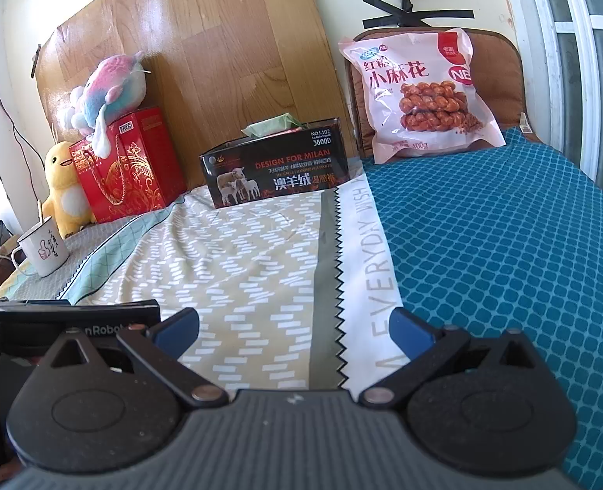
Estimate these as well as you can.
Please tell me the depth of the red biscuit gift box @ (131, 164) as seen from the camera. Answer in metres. 0.466 m.
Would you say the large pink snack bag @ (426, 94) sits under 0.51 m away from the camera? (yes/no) Yes.
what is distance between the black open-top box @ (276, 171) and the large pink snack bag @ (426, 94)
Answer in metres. 0.246 m.
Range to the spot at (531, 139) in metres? 0.372 m.
